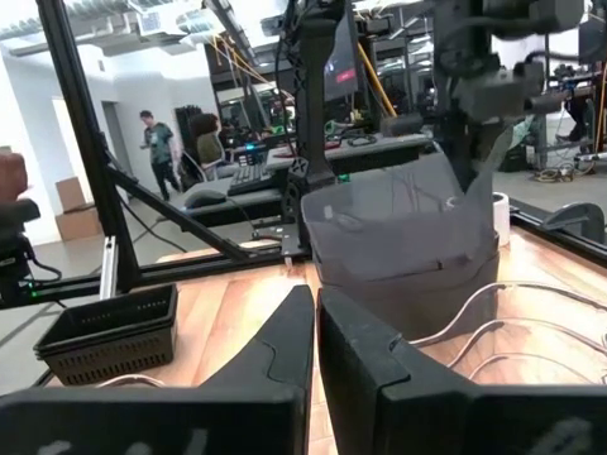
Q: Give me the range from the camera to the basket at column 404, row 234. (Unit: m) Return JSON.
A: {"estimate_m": 0.43}
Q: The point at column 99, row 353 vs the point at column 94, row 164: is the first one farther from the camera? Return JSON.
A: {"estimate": false}
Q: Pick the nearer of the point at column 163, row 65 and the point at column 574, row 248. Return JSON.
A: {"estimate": "point at column 574, row 248"}
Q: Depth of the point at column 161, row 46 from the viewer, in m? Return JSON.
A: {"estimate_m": 4.50}
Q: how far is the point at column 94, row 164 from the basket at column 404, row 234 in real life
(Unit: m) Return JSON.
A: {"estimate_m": 0.55}
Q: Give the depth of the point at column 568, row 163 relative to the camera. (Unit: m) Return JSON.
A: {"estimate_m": 3.80}
